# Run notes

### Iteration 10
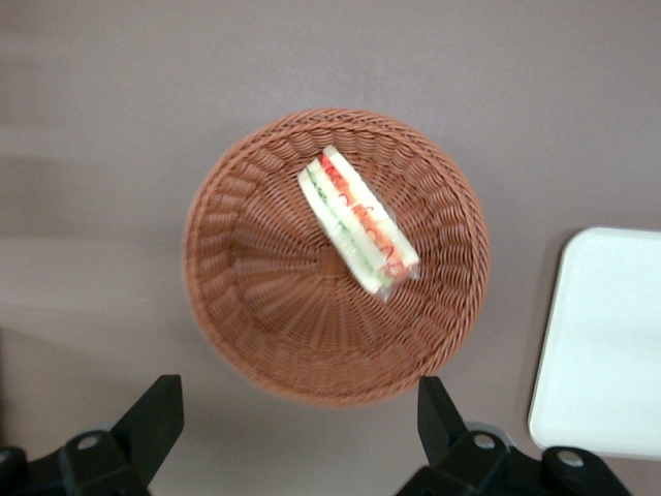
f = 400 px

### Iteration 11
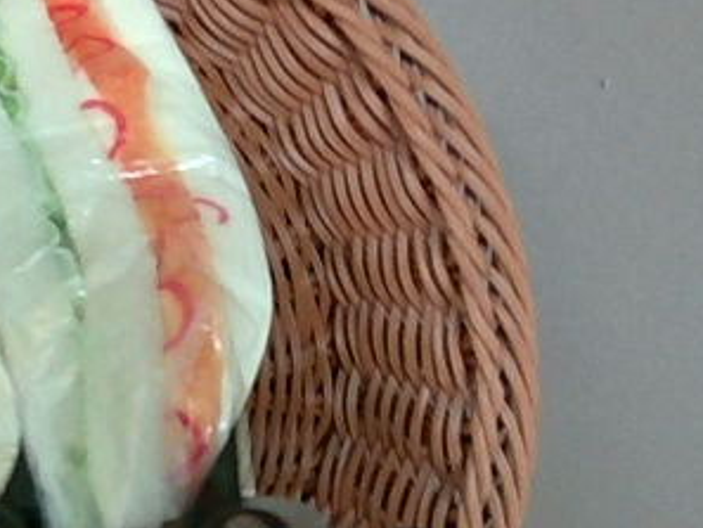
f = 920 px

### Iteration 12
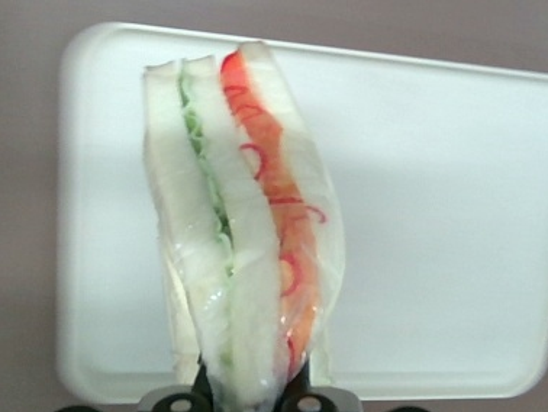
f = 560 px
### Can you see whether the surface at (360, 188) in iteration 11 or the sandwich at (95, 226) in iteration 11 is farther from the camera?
the surface at (360, 188) in iteration 11

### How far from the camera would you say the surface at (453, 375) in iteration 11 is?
approximately 9 inches

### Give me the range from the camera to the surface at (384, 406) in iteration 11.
approximately 10 inches

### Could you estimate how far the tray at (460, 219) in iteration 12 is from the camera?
approximately 17 inches

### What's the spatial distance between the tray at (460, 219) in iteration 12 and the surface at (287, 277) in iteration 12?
approximately 13 inches

